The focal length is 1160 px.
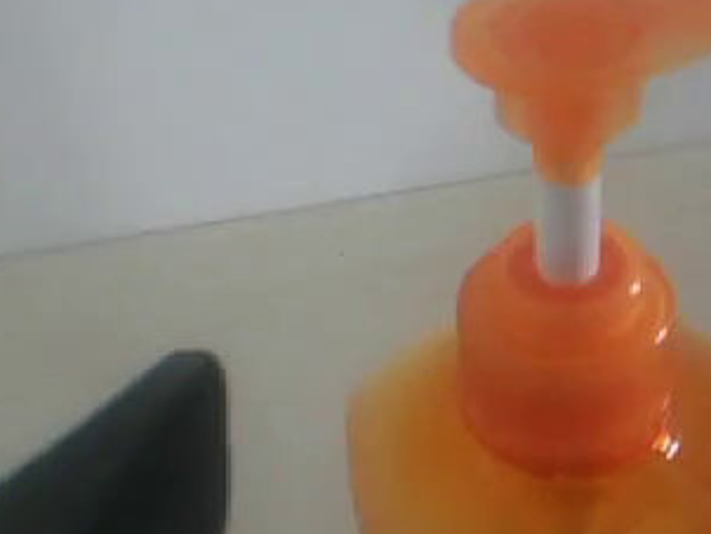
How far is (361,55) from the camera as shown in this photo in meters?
0.540

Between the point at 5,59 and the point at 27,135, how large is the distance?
0.129 feet

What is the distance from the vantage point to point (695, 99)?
58.1cm

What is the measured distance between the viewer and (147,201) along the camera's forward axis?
578mm

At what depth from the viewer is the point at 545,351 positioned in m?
0.174

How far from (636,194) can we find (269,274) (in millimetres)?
186

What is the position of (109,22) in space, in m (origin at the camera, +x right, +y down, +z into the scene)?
(-0.107, -0.107, 0.515)

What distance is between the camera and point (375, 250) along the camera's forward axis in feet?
1.848

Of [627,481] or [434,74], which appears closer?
[627,481]

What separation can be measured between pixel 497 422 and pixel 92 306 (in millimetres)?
402

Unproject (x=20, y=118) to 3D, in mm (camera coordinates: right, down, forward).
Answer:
(-150, -68, 541)

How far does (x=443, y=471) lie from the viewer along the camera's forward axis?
0.196m

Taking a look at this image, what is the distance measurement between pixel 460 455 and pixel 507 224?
379mm

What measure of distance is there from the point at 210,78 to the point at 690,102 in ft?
0.797

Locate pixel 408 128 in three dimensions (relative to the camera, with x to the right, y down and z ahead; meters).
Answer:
(0.026, -0.069, 0.570)

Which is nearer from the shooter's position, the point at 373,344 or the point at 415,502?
the point at 415,502

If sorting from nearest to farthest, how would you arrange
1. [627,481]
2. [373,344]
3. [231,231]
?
1. [627,481]
2. [373,344]
3. [231,231]

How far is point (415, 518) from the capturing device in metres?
0.200

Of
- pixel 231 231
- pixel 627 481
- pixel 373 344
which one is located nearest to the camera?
pixel 627 481

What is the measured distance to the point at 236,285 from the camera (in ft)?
1.829

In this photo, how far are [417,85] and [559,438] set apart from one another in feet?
1.287

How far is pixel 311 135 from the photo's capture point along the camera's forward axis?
1.856 ft

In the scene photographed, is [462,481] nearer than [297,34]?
Yes
